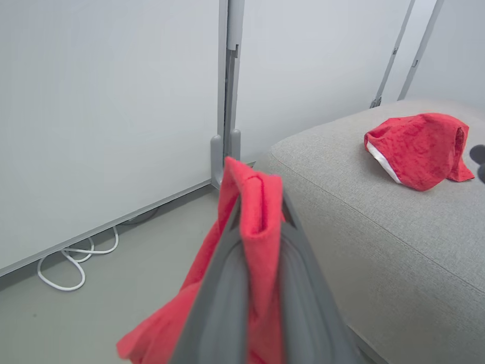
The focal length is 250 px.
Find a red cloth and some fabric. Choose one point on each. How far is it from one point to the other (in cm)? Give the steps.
Red cloth: pixel (419, 140), depth: about 43.7 cm
Fabric: pixel (435, 256), depth: about 35.7 cm
Difference in the image plane: about 17.9 cm
Depth difference = 43.7 - 35.7 = 8.0 cm
Total distance = sqrt(difference in the image plane^2 + depth difference^2) = sqrt(17.9^2 + 8.0^2) = 19.6 cm
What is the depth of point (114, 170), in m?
0.613
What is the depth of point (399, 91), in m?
1.388
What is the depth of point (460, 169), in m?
0.488
